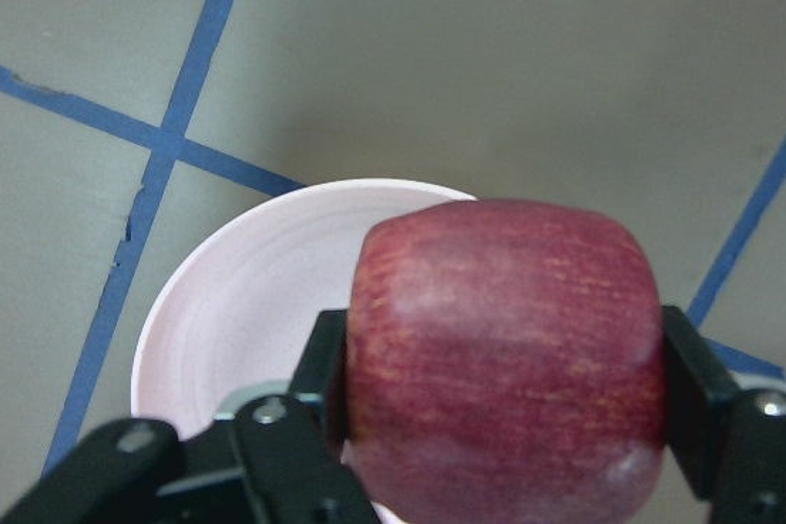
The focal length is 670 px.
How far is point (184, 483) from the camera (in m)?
0.099
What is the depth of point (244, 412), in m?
0.105
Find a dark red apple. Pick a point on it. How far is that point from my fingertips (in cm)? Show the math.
Where the fingertips would meet: at (498, 341), depth: about 15.9 cm
Dark red apple: at (506, 392), depth: about 12.2 cm
Forward = object depth - fingertip depth = 12.2 - 15.9 = -3.7 cm
Right of the fingertips: about -0.1 cm
Down from the fingertips: about 0.0 cm
Total distance = sqrt(forward^2 + right^2 + down^2) = sqrt((-3.7)^2 + (-0.1)^2 + 0.0^2) = 3.7 cm
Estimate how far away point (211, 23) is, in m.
0.259
